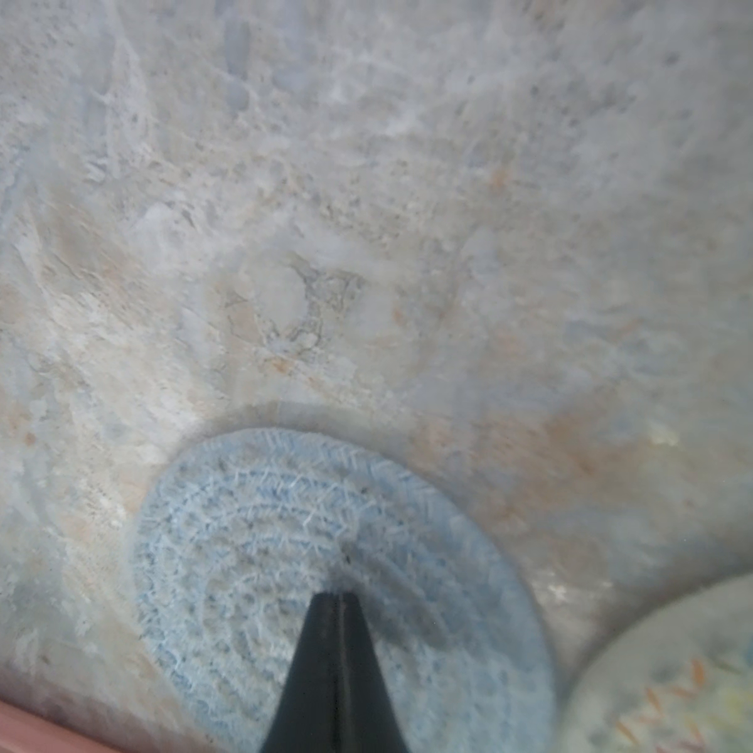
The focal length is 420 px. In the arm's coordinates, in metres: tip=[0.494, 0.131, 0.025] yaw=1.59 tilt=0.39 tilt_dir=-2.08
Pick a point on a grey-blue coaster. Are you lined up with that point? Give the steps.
Grey-blue coaster: pixel (276, 516)
Spot straight below the gripper: (341, 590)
Offset right in the picture ~ -0.015 m
Offset up in the picture ~ 0.018 m
Picture right, in the arm's axes = (cos(yaw), sin(yaw)) = (cos(1.59), sin(1.59)) = (-0.019, 1.000)
Picture up, in the arm's axes = (-sin(yaw), cos(yaw)) = (-1.000, -0.019)
Move = offset right * picture right + offset up * picture up = -0.015 * (-0.019, 1.000) + 0.018 * (-1.000, -0.019) = (-0.018, -0.015) m
Goal = tip + move = (0.494, 0.131) + (-0.018, -0.015) = (0.476, 0.116) m
Distance to move = sqrt((-0.018)**2 + (-0.015)**2) = 0.023 m
Lined up (within 0.02 m)? 0.023 >= 0.02, so no
